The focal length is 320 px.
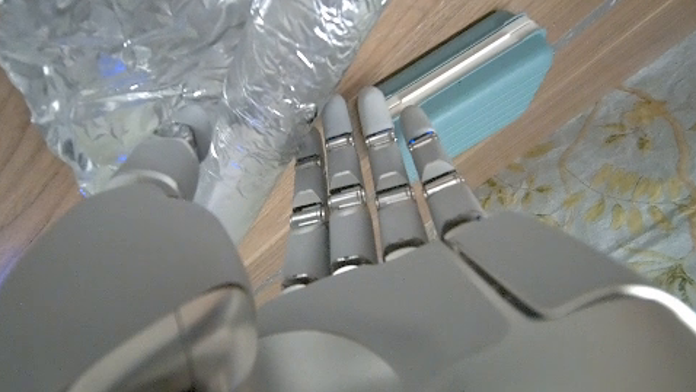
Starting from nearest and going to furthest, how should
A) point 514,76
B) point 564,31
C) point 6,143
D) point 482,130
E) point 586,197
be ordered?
1. point 6,143
2. point 514,76
3. point 482,130
4. point 564,31
5. point 586,197

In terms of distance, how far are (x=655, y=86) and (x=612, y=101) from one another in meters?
0.045

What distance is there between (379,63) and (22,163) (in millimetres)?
198

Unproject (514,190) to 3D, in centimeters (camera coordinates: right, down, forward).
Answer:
(25.2, -0.9, 53.9)

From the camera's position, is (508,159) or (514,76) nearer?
(514,76)

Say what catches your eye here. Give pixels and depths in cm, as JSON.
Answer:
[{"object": "teal soap box", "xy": [476, 79], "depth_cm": 20.8}]

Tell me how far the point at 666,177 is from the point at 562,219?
11.3 cm

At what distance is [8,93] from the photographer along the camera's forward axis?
0.109 m

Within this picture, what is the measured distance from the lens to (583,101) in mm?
489

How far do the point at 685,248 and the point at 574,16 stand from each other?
11.89 inches

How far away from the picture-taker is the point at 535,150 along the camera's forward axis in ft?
1.788

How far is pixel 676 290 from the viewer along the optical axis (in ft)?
1.384

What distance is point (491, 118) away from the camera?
0.792 ft

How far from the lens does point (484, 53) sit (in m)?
0.210

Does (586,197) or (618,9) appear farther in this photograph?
(586,197)

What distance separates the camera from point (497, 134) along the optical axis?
425 mm

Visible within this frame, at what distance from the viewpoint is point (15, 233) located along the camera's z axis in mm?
159

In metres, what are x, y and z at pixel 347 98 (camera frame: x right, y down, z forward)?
(-0.002, -0.060, 0.217)
